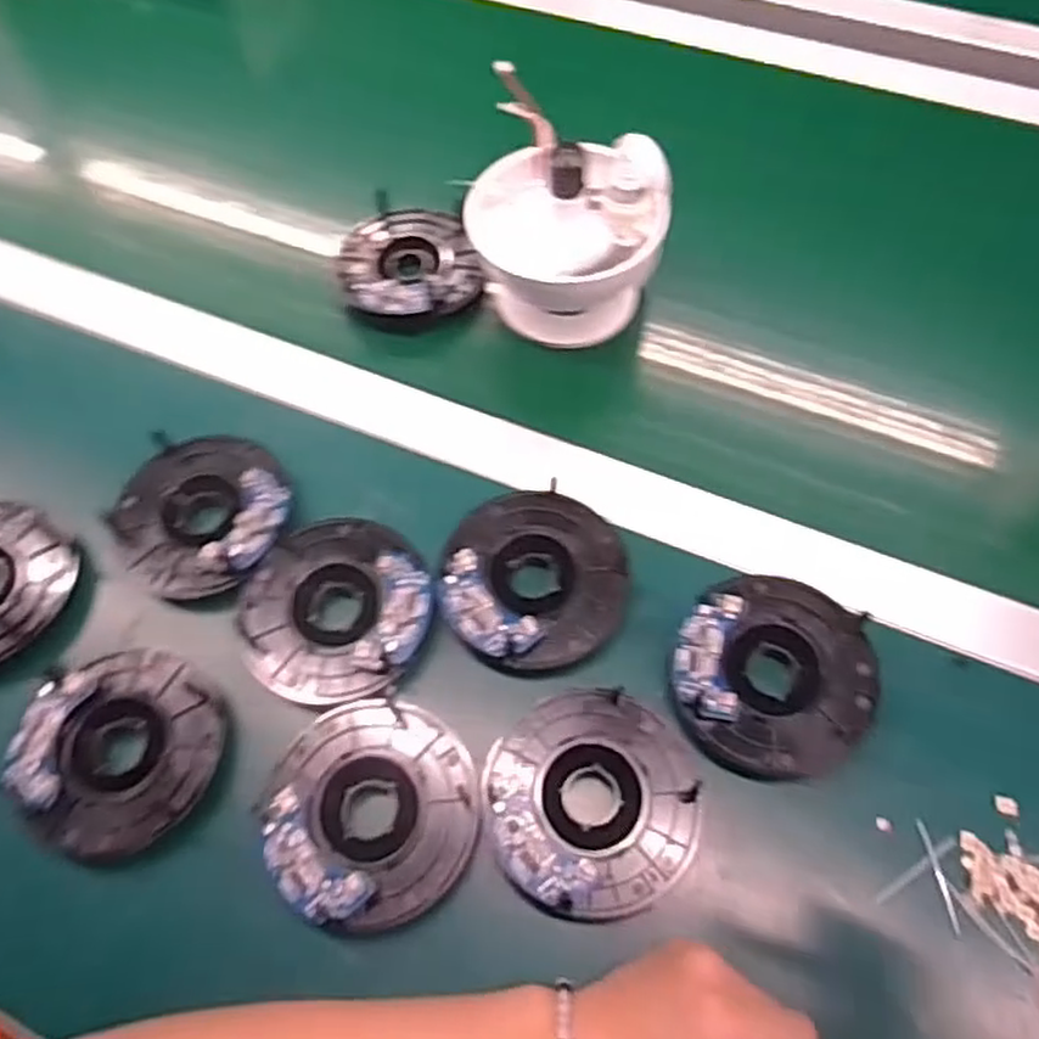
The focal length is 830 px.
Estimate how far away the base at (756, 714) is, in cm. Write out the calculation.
Edge pixels: (668, 679), (881, 679)
Physical size ≈ 10.7 cm
Size in pixels = 881 - 668 = 213 px
Distance = focal length × physical size / size in pixels = 830 × 10.7 / 213 = 41.7 cm
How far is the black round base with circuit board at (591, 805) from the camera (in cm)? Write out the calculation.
Edge pixels: (591, 689), (591, 922)
Physical size ≈ 11.1 cm
Size in pixels = 922 - 689 = 233 px
Distance = focal length × physical size / size in pixels = 830 × 11.1 / 233 = 39.5 cm
